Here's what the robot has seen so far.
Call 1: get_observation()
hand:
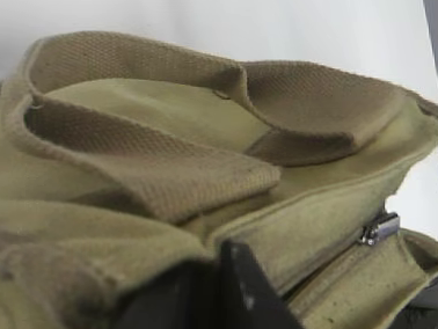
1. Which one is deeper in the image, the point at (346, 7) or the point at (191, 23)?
the point at (346, 7)
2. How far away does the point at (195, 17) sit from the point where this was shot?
around 431mm
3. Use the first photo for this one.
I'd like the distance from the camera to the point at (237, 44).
around 465mm
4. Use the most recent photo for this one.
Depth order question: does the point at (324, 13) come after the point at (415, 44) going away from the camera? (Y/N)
N
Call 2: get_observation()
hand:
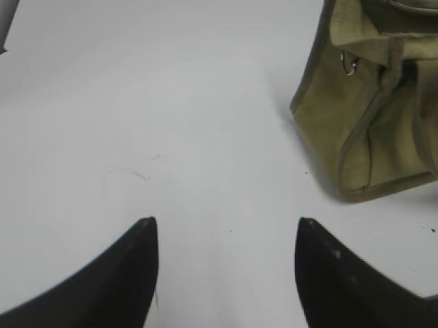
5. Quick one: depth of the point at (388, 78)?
around 275mm
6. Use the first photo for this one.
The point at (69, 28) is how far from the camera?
around 351mm
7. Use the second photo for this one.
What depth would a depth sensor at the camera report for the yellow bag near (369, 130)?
around 331mm
